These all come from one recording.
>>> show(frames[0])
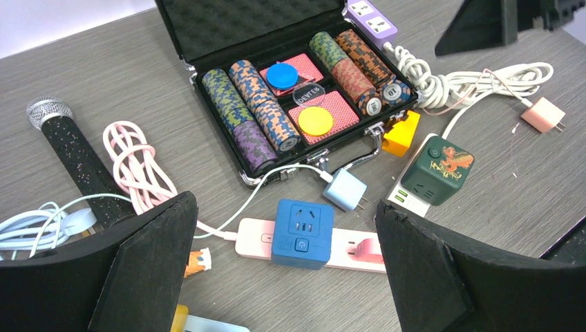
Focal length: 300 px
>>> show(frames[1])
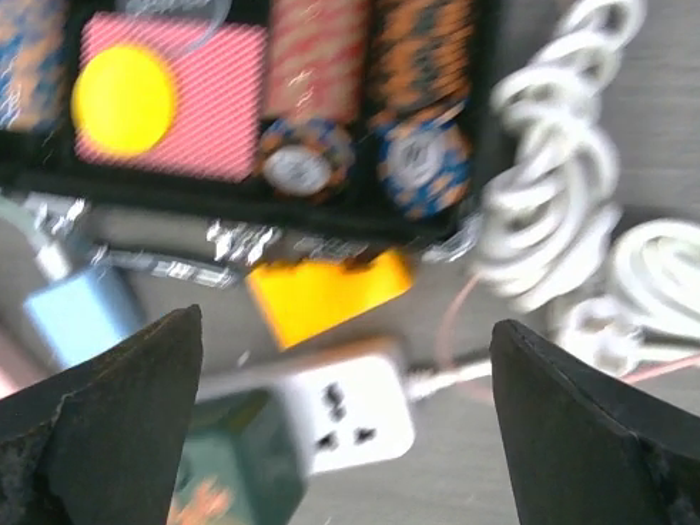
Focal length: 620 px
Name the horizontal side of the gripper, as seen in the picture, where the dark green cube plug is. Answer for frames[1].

left

